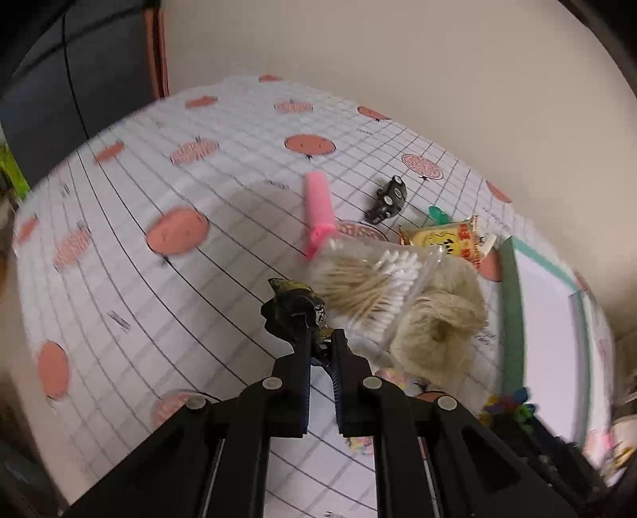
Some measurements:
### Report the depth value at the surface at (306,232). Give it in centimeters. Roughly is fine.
24 cm.

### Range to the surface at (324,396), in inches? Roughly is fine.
6 in.

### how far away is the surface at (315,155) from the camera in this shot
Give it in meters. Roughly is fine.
0.30 m.

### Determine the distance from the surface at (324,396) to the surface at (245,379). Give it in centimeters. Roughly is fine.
6 cm.

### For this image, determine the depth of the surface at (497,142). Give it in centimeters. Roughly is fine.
33 cm.

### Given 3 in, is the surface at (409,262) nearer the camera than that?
No.

